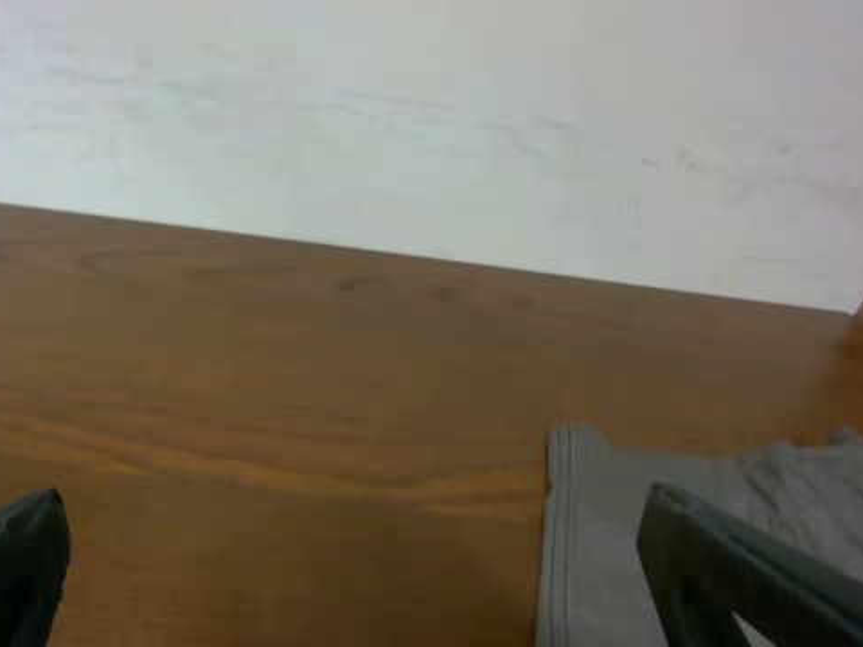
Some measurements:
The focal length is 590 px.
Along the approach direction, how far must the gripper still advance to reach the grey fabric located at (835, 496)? Around 20.8 centimetres forward.
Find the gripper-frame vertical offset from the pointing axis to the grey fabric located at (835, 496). Move the gripper 17.4 centimetres down.
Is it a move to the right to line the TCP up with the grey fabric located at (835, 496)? Yes
